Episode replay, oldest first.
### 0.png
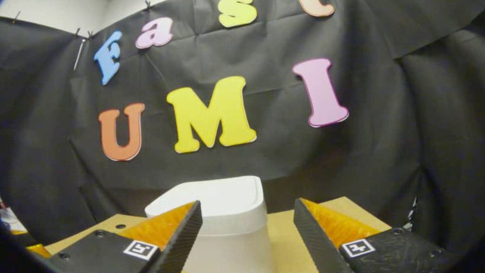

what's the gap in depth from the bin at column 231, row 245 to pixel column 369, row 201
Approximately 412 mm.
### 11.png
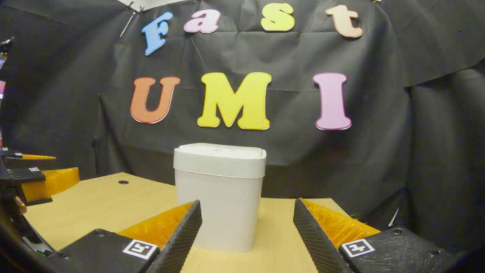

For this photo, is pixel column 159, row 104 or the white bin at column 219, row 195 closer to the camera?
Pretty sure it's the white bin at column 219, row 195.
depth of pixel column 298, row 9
About 845 mm from the camera.
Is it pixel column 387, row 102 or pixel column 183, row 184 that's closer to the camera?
Should be pixel column 183, row 184.
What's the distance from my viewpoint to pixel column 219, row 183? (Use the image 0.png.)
Maybe 414 mm.
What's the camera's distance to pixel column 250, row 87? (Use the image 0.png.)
742 mm.
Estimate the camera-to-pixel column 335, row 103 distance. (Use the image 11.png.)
Depth: 766 mm.
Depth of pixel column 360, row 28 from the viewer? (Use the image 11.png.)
Around 732 mm.
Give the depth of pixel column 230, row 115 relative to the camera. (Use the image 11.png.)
901 mm.
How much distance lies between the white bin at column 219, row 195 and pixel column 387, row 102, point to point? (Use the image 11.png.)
Estimated: 877 mm.
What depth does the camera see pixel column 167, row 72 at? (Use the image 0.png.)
802 mm from the camera.
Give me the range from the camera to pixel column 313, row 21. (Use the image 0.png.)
Estimated at 674 mm.
